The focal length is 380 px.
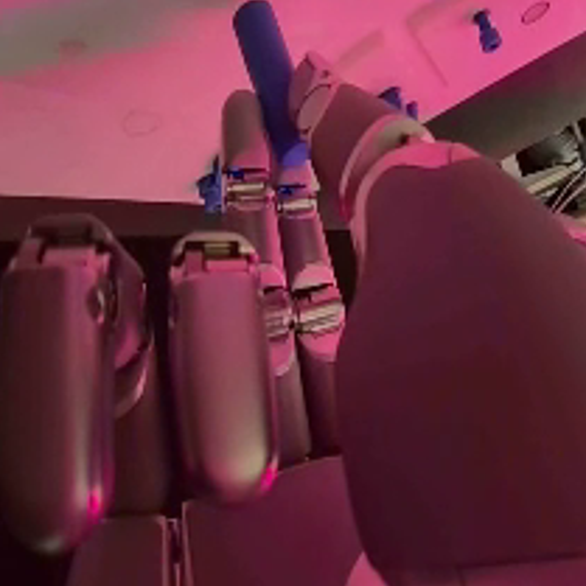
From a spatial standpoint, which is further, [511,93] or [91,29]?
[511,93]

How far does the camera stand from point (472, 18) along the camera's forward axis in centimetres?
19.1

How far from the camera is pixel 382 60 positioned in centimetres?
21.6

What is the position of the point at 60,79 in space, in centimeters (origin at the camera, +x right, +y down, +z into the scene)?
(-11.3, -7.4, 15.2)

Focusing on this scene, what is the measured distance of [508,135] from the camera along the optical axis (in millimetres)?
486

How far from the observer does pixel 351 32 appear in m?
0.186

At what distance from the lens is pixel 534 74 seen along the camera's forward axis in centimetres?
30.7

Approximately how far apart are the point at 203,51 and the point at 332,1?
0.218 ft

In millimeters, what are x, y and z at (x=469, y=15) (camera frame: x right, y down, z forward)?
(105, -137, 188)

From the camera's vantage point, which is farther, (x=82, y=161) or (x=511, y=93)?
(x=511, y=93)

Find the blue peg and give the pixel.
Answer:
(270, 68)

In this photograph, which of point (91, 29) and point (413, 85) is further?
point (413, 85)

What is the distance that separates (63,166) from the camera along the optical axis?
21.8 cm

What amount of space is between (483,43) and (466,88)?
0.111 metres

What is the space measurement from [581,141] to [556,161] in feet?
0.759

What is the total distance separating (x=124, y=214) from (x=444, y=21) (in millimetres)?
287

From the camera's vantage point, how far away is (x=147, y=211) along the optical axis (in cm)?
34.2

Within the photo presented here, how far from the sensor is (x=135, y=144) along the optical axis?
0.227 meters
